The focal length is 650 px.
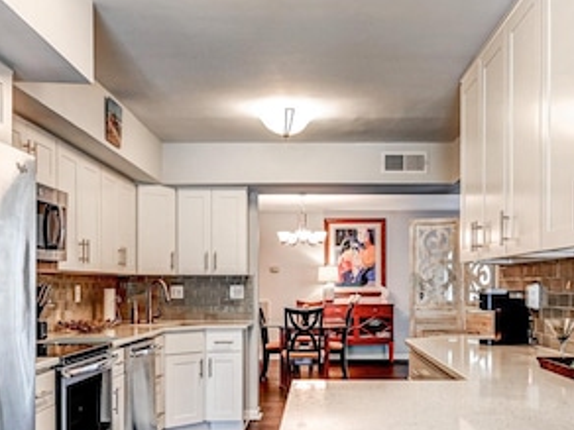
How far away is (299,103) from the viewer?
13.9 feet

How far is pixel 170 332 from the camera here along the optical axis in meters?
4.85

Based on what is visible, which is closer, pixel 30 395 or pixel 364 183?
pixel 30 395

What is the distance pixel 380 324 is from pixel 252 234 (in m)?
4.20

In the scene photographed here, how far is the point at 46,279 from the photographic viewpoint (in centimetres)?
409

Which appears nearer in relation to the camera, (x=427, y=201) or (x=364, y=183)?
(x=364, y=183)

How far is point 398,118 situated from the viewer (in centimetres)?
459

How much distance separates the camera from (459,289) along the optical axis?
8.58m

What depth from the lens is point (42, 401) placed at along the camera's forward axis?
286cm

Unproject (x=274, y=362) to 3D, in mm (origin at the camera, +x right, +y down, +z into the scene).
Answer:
(-184, 2256, 9736)

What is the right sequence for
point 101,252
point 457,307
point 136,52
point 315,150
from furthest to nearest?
point 457,307
point 315,150
point 101,252
point 136,52

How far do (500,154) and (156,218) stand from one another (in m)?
3.38

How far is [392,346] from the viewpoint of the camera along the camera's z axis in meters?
9.34

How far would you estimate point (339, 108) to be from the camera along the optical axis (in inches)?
172

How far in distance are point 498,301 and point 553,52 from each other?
1.64 m

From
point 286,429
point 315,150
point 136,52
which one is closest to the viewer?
point 286,429

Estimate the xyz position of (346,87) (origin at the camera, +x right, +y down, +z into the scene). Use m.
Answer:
(0.36, -0.75, 3.92)

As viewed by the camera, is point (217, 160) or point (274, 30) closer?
point (274, 30)

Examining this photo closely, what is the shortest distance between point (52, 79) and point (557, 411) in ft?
7.63

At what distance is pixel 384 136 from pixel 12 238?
3378 millimetres

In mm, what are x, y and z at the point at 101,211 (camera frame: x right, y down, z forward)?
(-1265, -16, 4543)

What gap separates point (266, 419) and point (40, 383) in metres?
3.14

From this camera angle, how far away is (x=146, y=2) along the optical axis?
2.81 meters
